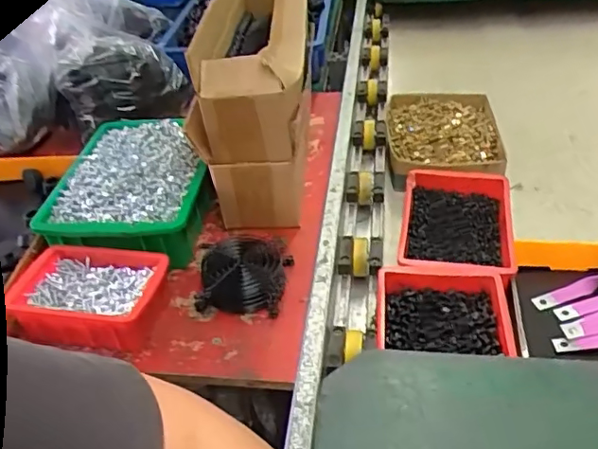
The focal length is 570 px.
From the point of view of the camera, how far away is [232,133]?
62.7 centimetres

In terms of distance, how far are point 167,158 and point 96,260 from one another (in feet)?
0.508

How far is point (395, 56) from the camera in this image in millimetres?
1116

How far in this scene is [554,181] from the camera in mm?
834

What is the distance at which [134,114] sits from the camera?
82.1cm

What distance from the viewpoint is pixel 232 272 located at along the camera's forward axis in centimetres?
60.4

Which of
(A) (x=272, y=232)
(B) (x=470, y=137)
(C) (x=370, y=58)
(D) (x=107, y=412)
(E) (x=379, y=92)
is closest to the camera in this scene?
(D) (x=107, y=412)

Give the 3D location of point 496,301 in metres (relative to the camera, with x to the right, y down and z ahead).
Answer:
(0.211, 0.082, 0.605)

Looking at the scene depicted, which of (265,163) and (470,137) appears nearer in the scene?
(265,163)

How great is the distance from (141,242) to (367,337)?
0.865 feet

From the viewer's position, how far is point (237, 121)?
24.53 inches

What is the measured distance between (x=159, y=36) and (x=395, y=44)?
18.69 inches

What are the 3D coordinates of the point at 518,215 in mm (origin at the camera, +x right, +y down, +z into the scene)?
(302, -12, 778)

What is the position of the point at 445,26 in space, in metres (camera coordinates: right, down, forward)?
(0.328, -0.444, 1.270)

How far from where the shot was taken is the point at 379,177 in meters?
0.796

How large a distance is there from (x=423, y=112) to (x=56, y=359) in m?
0.751

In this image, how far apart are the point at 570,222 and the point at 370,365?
0.416 meters

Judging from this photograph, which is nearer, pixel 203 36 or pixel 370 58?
pixel 203 36

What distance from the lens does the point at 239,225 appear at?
2.312 ft

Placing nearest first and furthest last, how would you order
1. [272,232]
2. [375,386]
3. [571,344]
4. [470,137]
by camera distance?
[375,386]
[571,344]
[272,232]
[470,137]

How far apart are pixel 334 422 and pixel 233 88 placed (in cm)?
35.7

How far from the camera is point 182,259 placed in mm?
649

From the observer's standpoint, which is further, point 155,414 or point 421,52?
point 421,52
